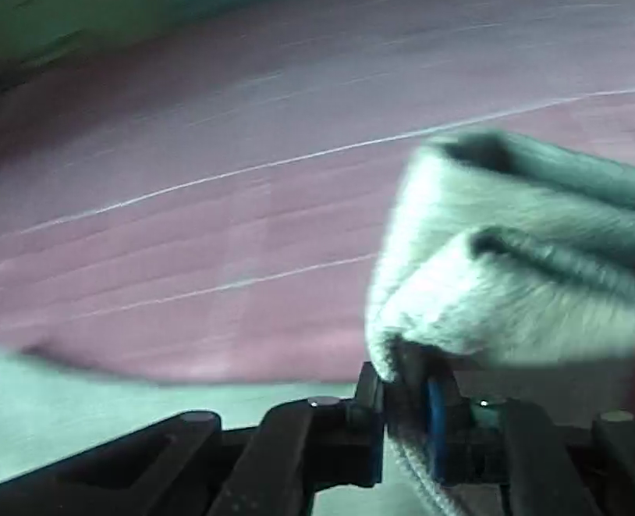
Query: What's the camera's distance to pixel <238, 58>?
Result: Around 86.3 cm
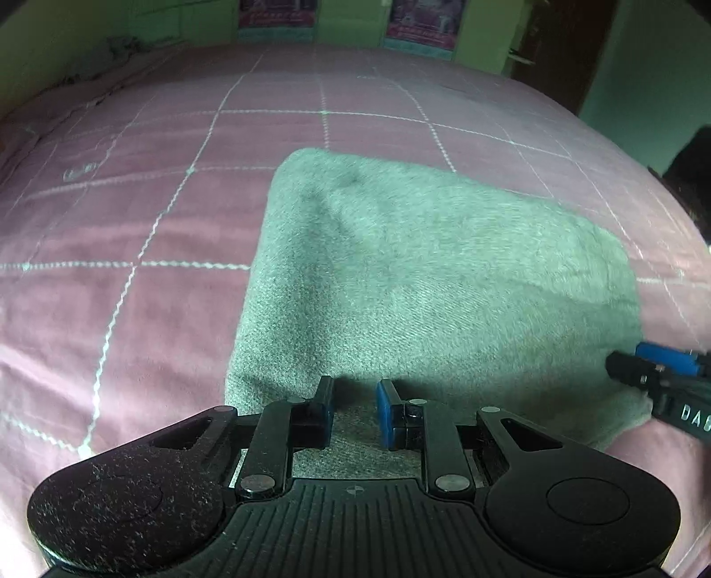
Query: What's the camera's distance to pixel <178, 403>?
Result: Around 15.3 cm
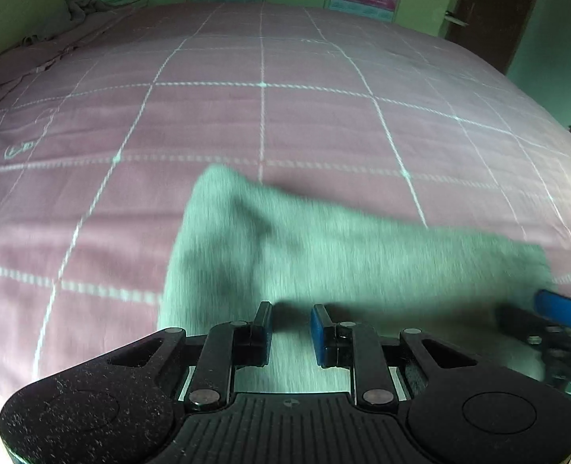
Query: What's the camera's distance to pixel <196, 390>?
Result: Around 6.2 cm
